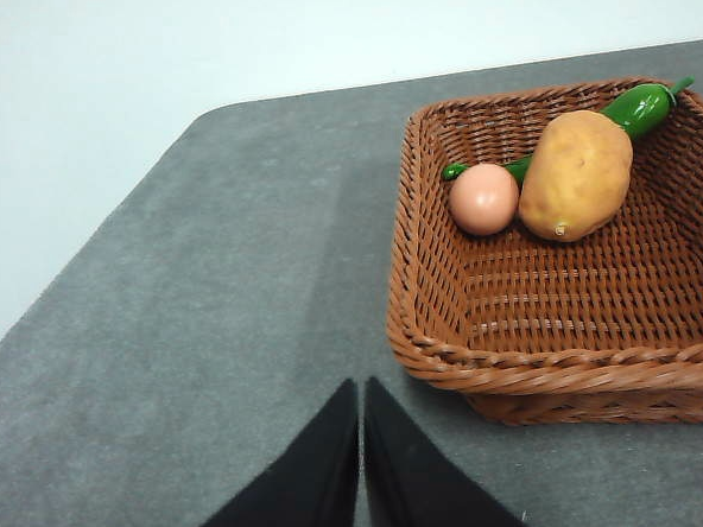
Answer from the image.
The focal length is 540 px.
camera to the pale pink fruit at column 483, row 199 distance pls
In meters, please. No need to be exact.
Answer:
About 0.32 m
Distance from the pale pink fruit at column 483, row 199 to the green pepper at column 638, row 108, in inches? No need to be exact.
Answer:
About 5 in
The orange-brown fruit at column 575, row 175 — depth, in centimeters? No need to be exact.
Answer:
About 29 cm
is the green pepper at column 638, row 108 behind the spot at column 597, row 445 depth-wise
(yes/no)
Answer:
Yes
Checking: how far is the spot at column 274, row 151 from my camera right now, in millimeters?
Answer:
About 564 mm
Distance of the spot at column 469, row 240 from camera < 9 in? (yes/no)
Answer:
No
